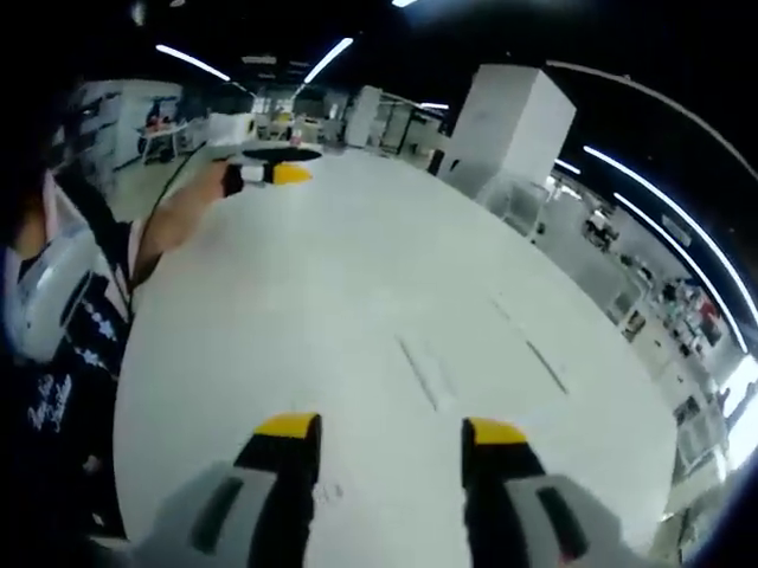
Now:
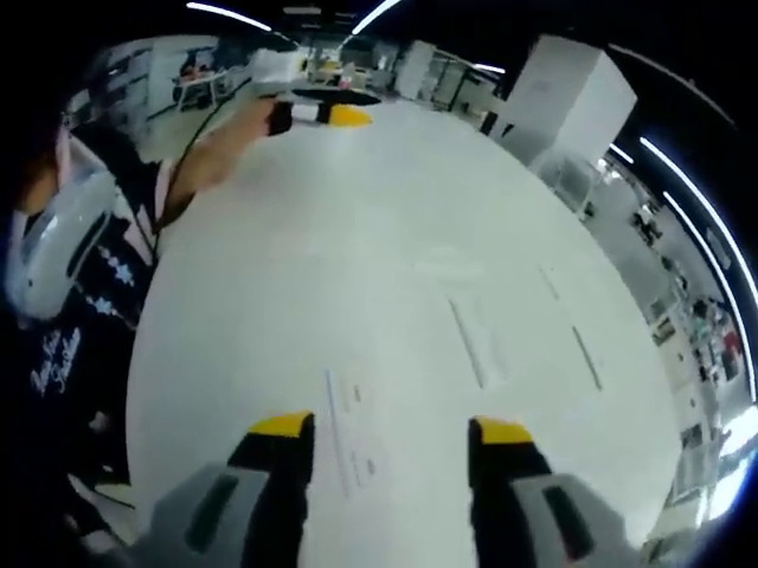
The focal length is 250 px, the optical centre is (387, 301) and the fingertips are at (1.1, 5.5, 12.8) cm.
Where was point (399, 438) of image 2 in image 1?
[363, 462]
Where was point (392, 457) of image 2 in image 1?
[358, 481]
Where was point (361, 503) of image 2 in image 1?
[336, 519]
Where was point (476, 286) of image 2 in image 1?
[424, 321]
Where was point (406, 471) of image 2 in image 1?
[374, 491]
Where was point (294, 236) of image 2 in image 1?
[251, 290]
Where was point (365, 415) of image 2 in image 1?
[328, 444]
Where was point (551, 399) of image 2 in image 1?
[512, 411]
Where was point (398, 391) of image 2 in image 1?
[356, 421]
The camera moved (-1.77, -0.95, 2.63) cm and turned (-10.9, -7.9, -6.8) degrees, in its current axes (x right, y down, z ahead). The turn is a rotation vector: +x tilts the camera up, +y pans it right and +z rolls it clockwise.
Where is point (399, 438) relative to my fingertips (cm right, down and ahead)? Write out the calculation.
In image 1: (363, 462)
Lens distortion: too large to triangulate
Depth by eye ~ 17.2 cm
Right of the camera ~ 0.9 cm
Down from the camera ~ 10.6 cm
From the fingertips = (right, down, depth) - fingertips = (0.9, 10.6, 17.2) - (1.1, 5.5, 12.8) = (-0.2, 5.1, 4.4) cm
Would the fingertips close on that exact spot? no
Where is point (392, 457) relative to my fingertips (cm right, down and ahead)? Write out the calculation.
In image 1: (358, 481)
Lens distortion: too large to triangulate
Depth by eye ~ 16.1 cm
Right of the camera ~ 0.3 cm
Down from the camera ~ 11.7 cm
From the fingertips = (right, down, depth) - fingertips = (0.3, 11.7, 16.1) - (1.1, 5.5, 12.8) = (-0.8, 6.2, 3.3) cm
Would the fingertips close on that exact spot? no
